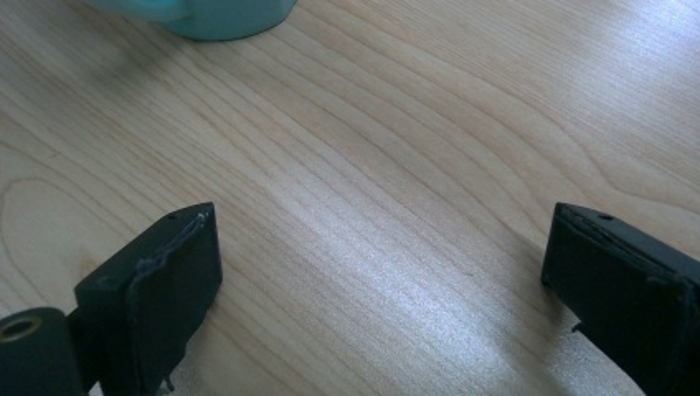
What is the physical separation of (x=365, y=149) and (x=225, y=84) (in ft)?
0.194

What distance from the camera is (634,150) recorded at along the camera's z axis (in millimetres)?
118

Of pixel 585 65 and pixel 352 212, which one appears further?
pixel 585 65

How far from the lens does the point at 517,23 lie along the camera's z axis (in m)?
0.148

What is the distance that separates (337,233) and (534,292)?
2.23 inches

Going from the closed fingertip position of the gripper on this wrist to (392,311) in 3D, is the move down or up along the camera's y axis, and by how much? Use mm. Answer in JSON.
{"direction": "down", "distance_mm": 24}

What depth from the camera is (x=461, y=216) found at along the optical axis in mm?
108

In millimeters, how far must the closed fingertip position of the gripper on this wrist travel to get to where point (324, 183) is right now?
20

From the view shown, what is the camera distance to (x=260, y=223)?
0.107 meters

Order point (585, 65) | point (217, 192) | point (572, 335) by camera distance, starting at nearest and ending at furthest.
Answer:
point (572, 335), point (217, 192), point (585, 65)

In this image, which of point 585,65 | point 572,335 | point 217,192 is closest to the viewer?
point 572,335

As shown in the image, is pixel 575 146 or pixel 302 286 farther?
pixel 575 146

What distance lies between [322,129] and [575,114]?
89mm

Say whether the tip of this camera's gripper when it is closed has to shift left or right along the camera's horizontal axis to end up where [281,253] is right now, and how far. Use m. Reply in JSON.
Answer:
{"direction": "left", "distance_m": 0.028}

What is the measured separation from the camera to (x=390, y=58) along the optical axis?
0.138 metres

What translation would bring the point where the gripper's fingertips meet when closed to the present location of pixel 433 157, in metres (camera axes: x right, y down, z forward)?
(0.019, -0.020, 0.005)

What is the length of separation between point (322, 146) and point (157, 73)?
7.3cm

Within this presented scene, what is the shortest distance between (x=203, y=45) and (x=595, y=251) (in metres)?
0.147

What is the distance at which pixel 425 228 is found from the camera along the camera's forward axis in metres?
0.106

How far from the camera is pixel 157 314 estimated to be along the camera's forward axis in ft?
0.205

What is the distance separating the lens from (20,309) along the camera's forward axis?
0.096 m

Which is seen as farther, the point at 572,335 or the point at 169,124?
the point at 169,124

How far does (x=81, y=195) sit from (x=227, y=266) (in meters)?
0.055

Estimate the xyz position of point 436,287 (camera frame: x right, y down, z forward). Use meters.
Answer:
(0.024, 0.025, 0.098)

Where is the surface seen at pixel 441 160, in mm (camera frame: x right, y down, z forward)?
(30, -12, 117)

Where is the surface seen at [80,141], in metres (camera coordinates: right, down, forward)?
(-0.092, -0.019, 0.122)

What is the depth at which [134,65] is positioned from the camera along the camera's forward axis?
13.8 cm
